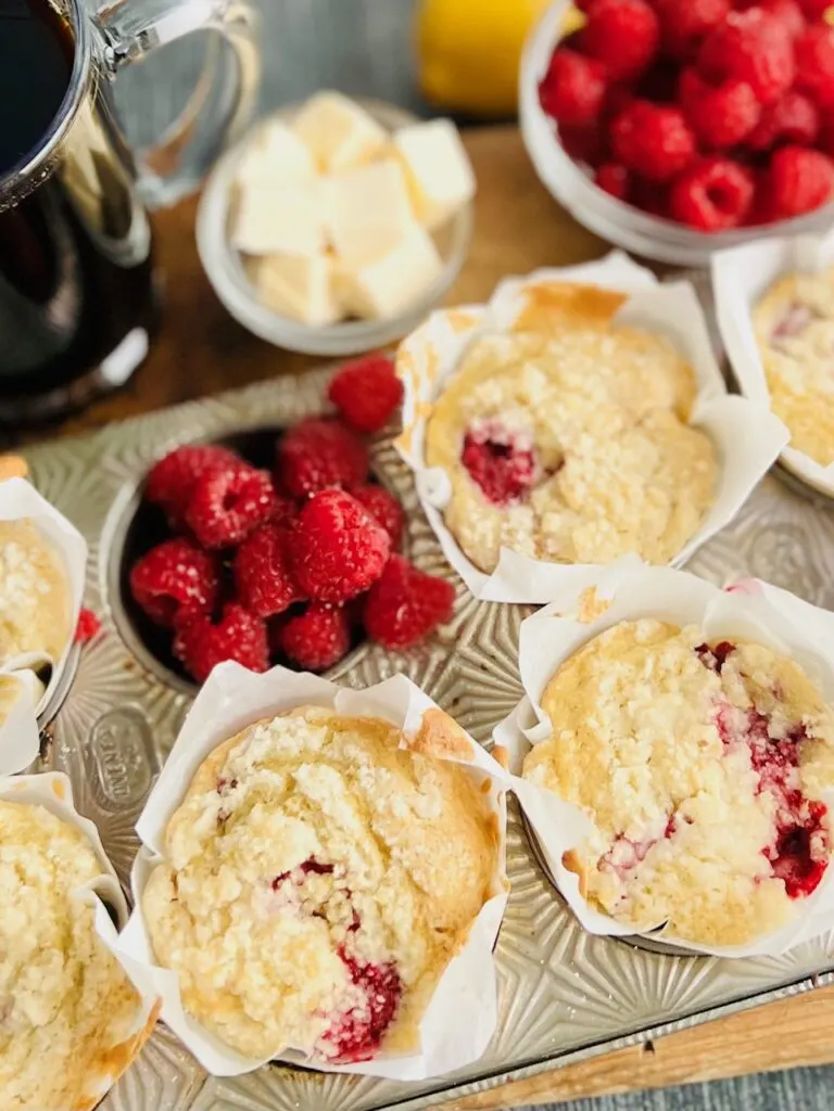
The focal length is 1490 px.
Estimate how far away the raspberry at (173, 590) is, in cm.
35.1
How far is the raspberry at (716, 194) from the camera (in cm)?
38.1
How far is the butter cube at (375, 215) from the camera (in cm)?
39.5
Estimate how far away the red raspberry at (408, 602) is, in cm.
34.5
